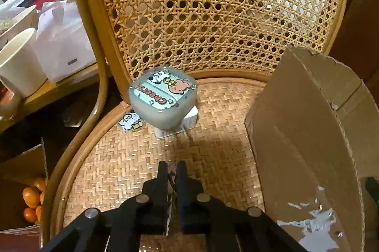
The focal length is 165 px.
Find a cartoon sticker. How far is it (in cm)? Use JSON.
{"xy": [131, 121], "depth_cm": 18.3}
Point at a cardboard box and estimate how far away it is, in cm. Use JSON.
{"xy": [308, 136], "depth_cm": 8.3}
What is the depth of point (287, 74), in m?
0.10
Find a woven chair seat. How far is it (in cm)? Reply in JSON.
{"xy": [121, 162], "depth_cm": 15.8}
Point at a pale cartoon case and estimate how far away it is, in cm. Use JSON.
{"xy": [163, 97], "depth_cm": 13.4}
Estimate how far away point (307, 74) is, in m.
0.08
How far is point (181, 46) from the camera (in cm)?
16.9
